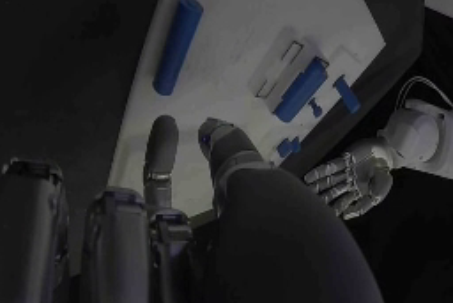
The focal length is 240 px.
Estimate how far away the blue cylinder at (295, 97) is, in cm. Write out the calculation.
Physical span ≈ 6.2 cm
Edges: (279, 119), (323, 63)
Span in pixels = √((323 - 279)² + (119 - 63)²) = 71 px
Distance = focal length · physical span / span in pixels = 240 · 6.2 / 71 = 21.0 cm
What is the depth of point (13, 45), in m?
0.090
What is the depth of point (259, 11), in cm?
14.4
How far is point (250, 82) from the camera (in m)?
0.202
